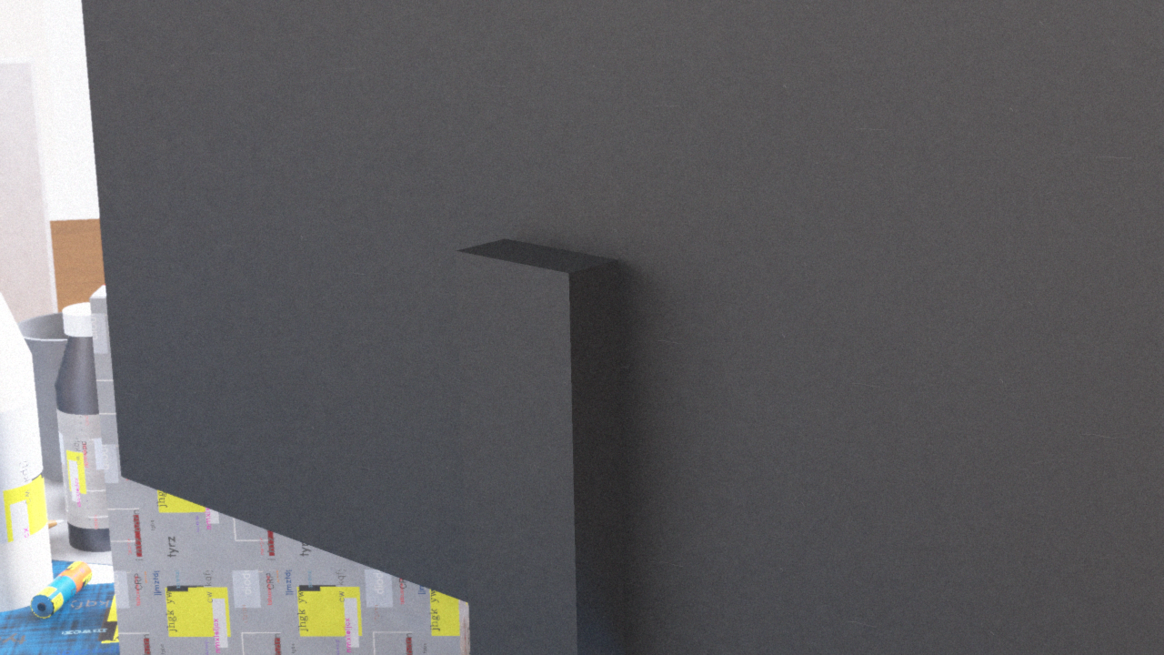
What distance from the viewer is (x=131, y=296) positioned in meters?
0.897

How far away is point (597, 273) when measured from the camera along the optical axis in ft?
2.225

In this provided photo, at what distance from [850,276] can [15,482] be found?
0.632 meters

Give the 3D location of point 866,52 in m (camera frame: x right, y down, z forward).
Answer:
(0.086, -0.083, 0.600)

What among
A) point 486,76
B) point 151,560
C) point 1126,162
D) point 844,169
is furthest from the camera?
point 151,560

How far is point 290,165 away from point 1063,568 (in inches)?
14.21

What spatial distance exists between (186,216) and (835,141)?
0.346 metres

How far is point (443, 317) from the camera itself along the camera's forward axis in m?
0.755

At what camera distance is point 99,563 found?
1.179 meters

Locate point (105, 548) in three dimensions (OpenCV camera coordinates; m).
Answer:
(-0.286, 0.132, 1.196)

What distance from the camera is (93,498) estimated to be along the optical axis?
118.7cm

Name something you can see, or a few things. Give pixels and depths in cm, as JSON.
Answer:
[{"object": "battery", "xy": [61, 589], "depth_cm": 111.1}]

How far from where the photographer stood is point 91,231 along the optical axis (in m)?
5.509

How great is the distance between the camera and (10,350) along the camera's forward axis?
109.0 cm

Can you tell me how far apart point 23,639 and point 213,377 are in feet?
0.957

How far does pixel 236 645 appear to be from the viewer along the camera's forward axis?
100.2cm

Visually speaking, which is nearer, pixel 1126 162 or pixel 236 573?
pixel 1126 162
